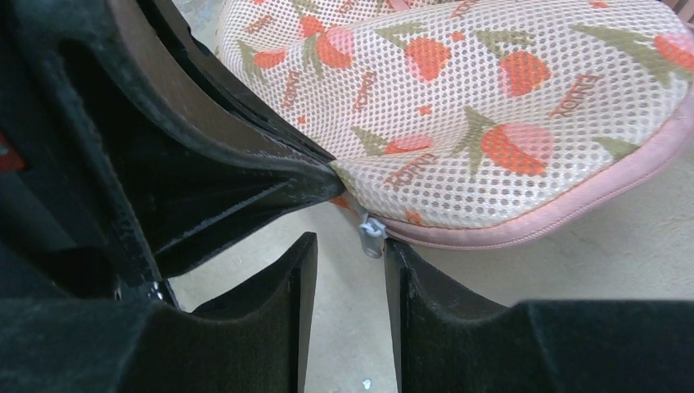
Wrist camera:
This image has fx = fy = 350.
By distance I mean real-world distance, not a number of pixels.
Prompt: What is the Euclidean distance between point (652, 219) and point (454, 158)?
Response: approx. 15.1 centimeters

Prompt: Check whether point (610, 246) lies at a greater depth than point (454, 158).
Response: yep

Prompt: At what distance from the camera does point (652, 219) appear?
Response: approx. 19.4 centimeters

Prompt: How far is point (321, 337) located from point (610, 246)?
Response: approx. 18.3 centimeters

Prompt: For point (625, 202) and point (415, 200), whose distance to the camera is larger?
Response: point (625, 202)

Prompt: distance camera point (353, 363)
Response: approx. 22.4 centimeters

Prompt: How far away from the viewer does point (321, 337) sit?
Response: approx. 23.4 centimeters

Prompt: Tell me how far it is between point (353, 363) and point (625, 202).
Response: approx. 18.8 centimeters

